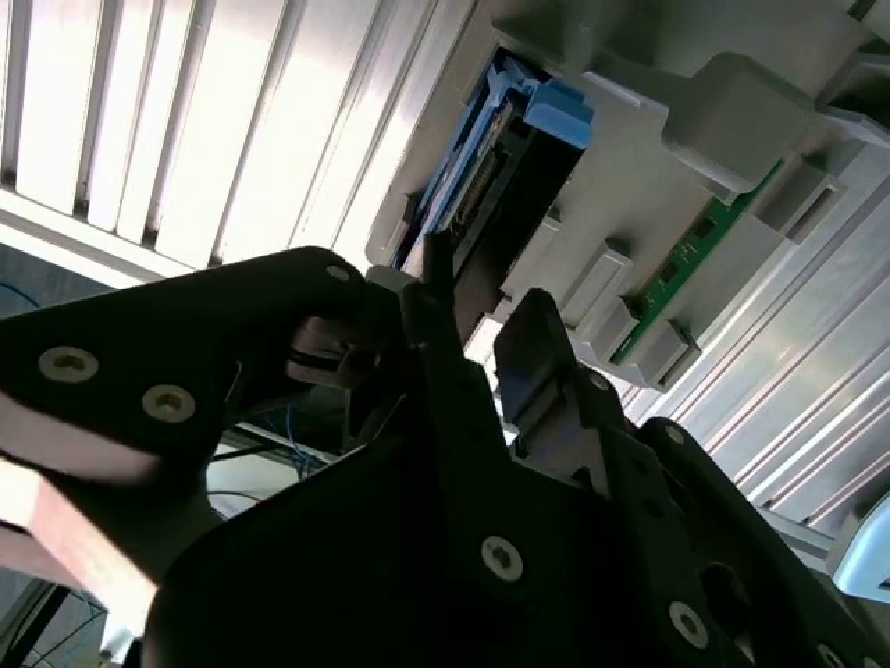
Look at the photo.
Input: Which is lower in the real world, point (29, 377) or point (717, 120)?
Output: point (717, 120)
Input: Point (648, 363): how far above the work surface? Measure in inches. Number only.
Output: 0.7
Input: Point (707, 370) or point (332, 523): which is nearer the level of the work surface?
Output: point (707, 370)
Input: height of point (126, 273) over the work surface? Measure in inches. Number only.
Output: 0.0
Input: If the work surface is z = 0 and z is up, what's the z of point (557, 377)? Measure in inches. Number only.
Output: 7.8
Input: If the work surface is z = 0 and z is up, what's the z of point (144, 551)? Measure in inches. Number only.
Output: 10.2
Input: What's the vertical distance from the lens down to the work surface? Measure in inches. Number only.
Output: 11.7
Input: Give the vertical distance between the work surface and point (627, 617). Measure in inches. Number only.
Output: 10.1
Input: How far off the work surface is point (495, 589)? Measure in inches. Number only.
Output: 10.3
